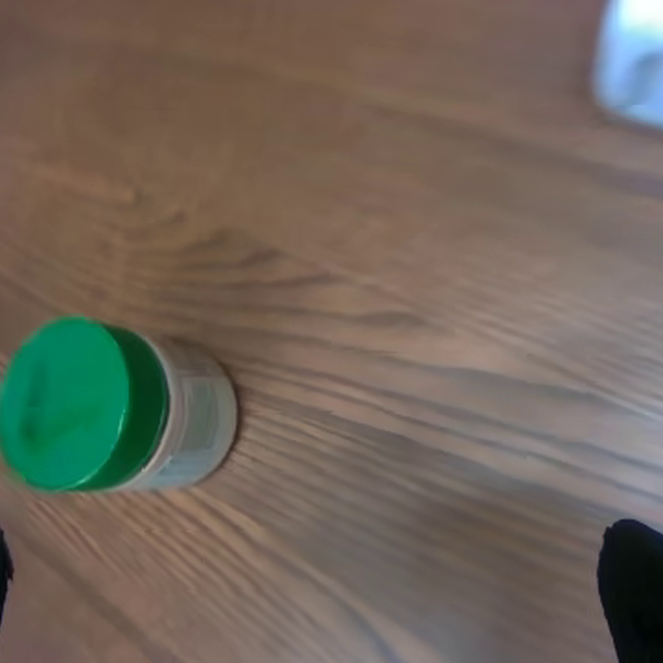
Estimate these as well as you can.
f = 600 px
### Ignoring left-right and up-down, how far ahead of the fingers along the tool axis is the green lid located at (85, 389)?
1: 3 cm 2: 1 cm 3: 5 cm 4: 11 cm
4

### how much do we shift the wrist sideways to center the fingers on the green lid located at (85, 389)
1: left: 8 cm 2: right: 8 cm
1

